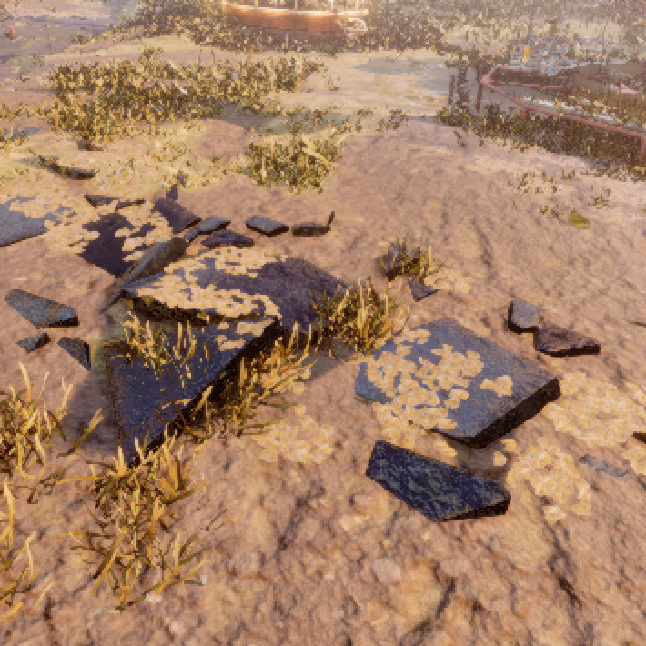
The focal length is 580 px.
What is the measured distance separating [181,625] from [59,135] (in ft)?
35.5

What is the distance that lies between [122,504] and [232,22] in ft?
97.0

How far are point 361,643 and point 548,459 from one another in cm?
230

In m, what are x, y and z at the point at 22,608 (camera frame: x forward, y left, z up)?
(4.31, 1.92, -1.79)

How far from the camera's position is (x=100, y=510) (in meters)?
4.93

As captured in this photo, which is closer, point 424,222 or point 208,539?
point 208,539

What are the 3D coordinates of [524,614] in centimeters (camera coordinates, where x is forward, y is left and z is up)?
(426, -140, -194)

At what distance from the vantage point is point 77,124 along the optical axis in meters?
11.7

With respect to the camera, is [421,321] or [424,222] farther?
[424,222]

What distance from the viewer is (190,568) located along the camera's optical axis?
178 inches

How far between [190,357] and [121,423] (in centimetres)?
80

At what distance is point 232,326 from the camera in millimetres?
6174

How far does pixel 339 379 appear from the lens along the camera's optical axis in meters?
6.25

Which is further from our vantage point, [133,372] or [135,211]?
[135,211]

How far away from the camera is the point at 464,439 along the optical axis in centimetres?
543

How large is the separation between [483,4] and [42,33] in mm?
27233

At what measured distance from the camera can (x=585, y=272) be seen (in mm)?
8369

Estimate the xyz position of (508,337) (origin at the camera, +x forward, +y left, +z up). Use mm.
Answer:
(6936, -2240, -137)

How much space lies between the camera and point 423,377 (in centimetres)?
615

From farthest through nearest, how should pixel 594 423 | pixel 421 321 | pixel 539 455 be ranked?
1. pixel 421 321
2. pixel 594 423
3. pixel 539 455

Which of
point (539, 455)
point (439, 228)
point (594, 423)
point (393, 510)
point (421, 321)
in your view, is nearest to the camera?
point (393, 510)

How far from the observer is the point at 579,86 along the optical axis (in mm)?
15351

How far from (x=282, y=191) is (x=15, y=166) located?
485 centimetres
